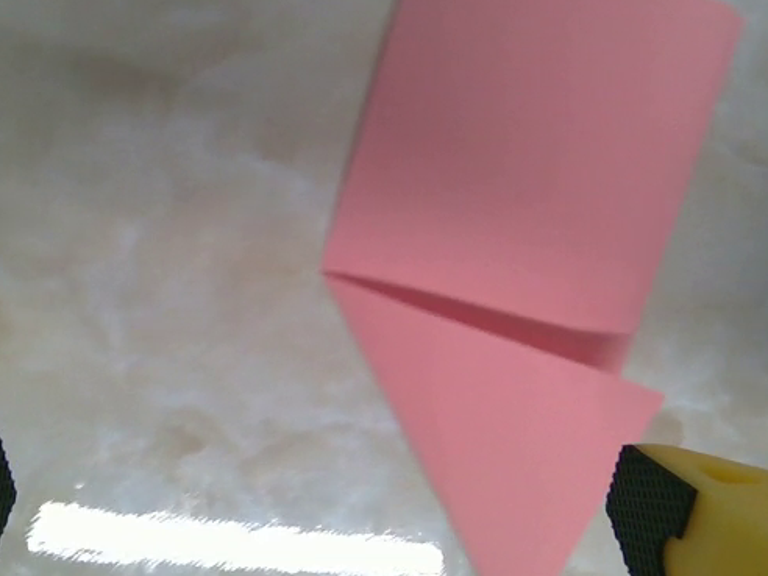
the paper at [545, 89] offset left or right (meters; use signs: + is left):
-0.069
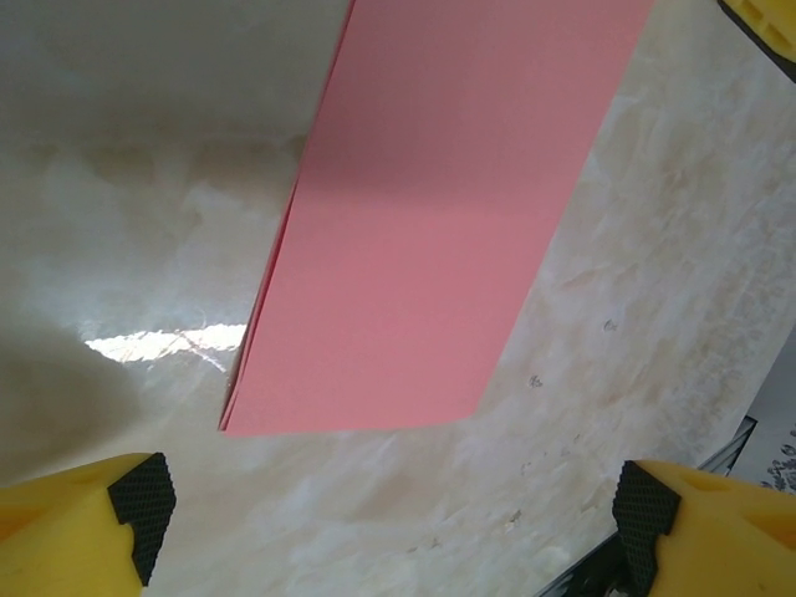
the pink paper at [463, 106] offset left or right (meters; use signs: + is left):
-0.017
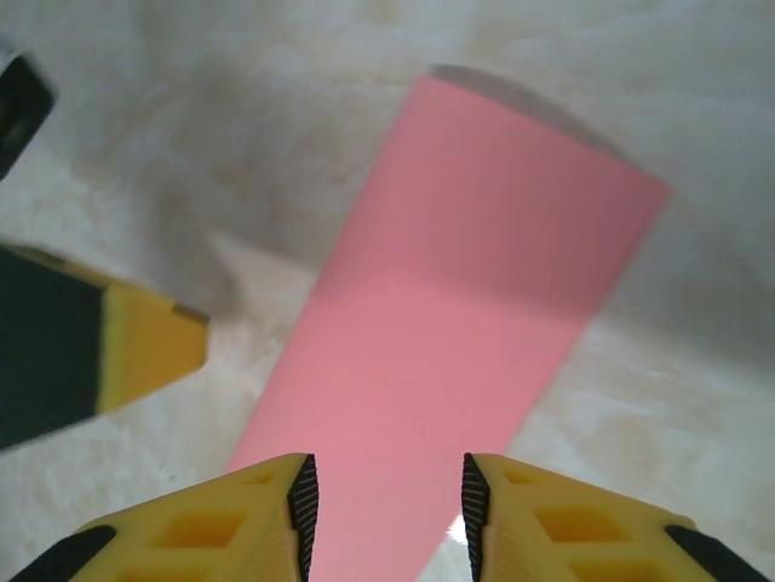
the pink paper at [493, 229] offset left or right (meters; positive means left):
-0.038
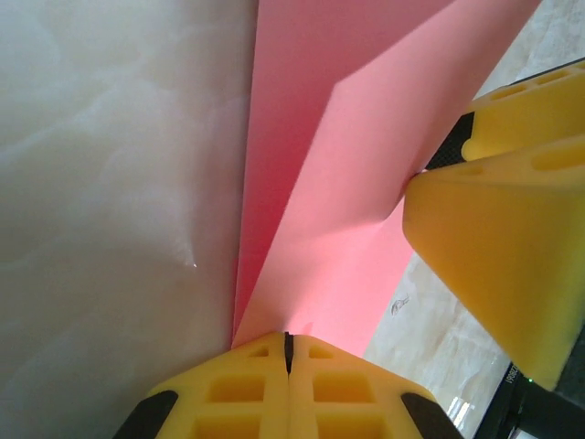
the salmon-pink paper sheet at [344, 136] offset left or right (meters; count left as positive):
-0.011
